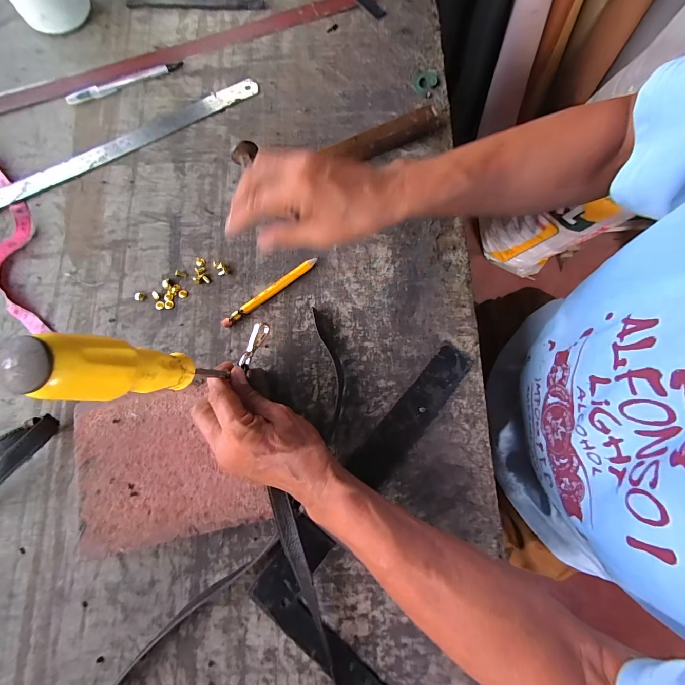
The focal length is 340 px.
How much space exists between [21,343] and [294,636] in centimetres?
32.5

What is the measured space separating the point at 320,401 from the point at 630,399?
0.258 meters

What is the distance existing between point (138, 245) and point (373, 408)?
322 mm

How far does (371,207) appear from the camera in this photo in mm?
278

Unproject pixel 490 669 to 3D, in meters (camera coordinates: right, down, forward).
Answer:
(0.097, 0.213, 0.223)

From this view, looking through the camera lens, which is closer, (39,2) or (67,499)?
(67,499)

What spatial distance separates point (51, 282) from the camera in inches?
15.04

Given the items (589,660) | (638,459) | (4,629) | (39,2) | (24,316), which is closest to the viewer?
(589,660)

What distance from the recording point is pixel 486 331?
0.517 m

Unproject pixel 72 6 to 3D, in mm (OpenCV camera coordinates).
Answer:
(-350, -435, 443)

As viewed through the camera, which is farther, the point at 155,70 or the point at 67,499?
the point at 155,70

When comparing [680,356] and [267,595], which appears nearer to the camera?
[680,356]

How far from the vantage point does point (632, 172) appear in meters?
0.270

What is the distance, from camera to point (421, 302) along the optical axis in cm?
37.5

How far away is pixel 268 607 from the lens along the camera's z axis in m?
0.309

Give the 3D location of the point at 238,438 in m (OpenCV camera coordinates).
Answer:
(-0.076, 0.070, 0.250)

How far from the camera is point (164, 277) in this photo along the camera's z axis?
15.11 inches

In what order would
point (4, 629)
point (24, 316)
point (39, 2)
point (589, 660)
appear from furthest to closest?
point (39, 2), point (24, 316), point (4, 629), point (589, 660)

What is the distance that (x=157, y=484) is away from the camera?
314mm

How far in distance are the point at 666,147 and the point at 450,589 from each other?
13.72 inches

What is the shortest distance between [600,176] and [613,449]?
9.30 inches

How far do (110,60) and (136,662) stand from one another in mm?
680

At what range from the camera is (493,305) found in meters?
0.564
